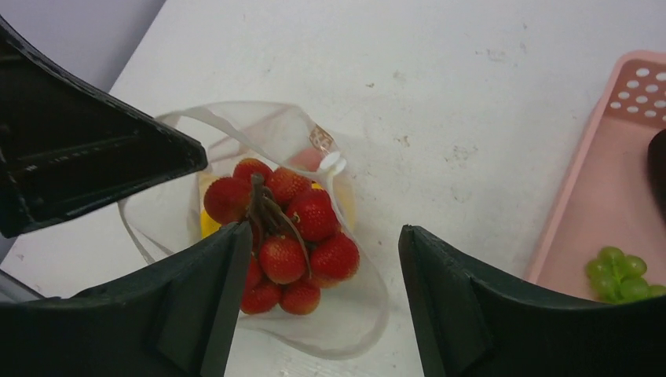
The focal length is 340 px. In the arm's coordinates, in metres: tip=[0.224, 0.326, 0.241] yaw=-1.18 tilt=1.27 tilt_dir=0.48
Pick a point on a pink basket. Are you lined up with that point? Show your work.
Pink basket: at (604, 214)
Going straight down, the gripper lands at: (386, 285)
Error right in the picture ~ 0.215 m
Error up in the picture ~ 0.061 m
Picture right, in the arm's axes = (cos(yaw), sin(yaw)) = (cos(-1.18), sin(-1.18)) = (0.381, -0.925)
Picture up, in the arm's axes = (-sin(yaw), cos(yaw)) = (0.925, 0.381)
Move = error right * picture right + error up * picture up = 0.215 * (0.381, -0.925) + 0.061 * (0.925, 0.381) = (0.138, -0.176) m
Target = tip + move = (0.224, 0.326) + (0.138, -0.176) = (0.362, 0.150) m
Distance to move = sqrt(0.138**2 + (-0.176)**2) = 0.224 m
Lined up (within 0.02 m)? 0.224 >= 0.02, so no
